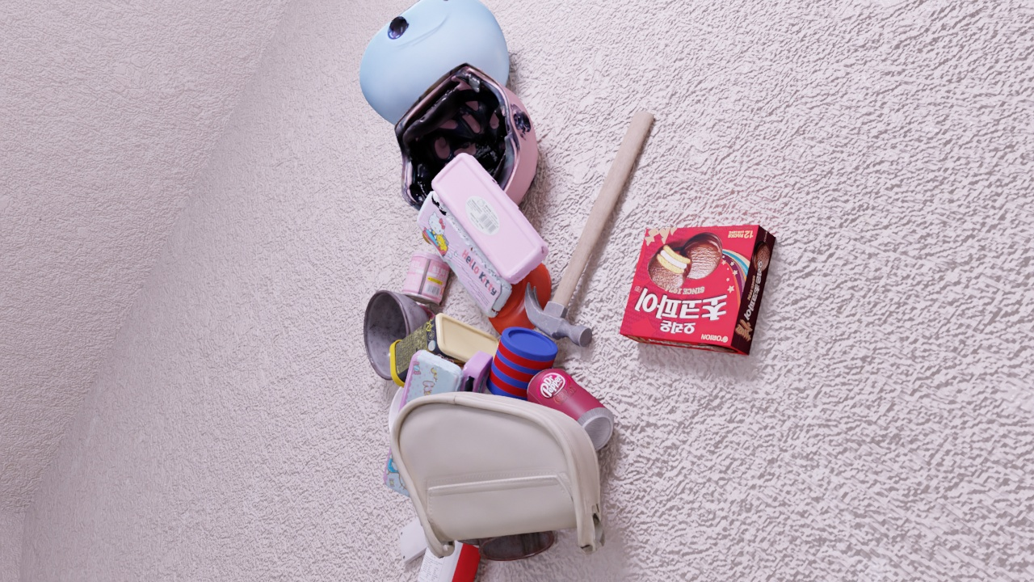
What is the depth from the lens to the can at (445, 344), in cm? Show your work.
Edge pixels: (391, 377), (497, 339)
True size parallel to the image plane: about 16.0 cm
Apparent size = sqrt((497 - 391)^2 + (377 - 339)^2) = 113 px
Focal length: about 740 px
Depth = focal length * true size / apparent size = 740 * 16.0 / 113 = 104.8 cm
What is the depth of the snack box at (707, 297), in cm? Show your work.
Edge pixels: (630, 288), (764, 288)
True size parallel to the image plane: about 15.1 cm
Apparent size = 764 - 630 = 134 px
Depth = focal length * true size / apparent size = 740 * 15.1 / 134 = 83.4 cm
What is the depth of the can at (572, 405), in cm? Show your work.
Edge pixels: (533, 377), (612, 434)
True size parallel to the image plane: about 11.8 cm
Apparent size = sqrt((612 - 533)^2 + (434 - 377)^2) = 97 px
Depth = focal length * true size / apparent size = 740 * 11.8 / 97 = 90.0 cm
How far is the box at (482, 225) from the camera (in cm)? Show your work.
Edge pixels: (436, 175), (518, 282)
True size parallel to the image plane: about 19.0 cm
Apparent size = sqrt((518 - 436)^2 + (282 - 175)^2) = 135 px
Depth = focal length * true size / apparent size = 740 * 19.0 / 135 = 104.1 cm
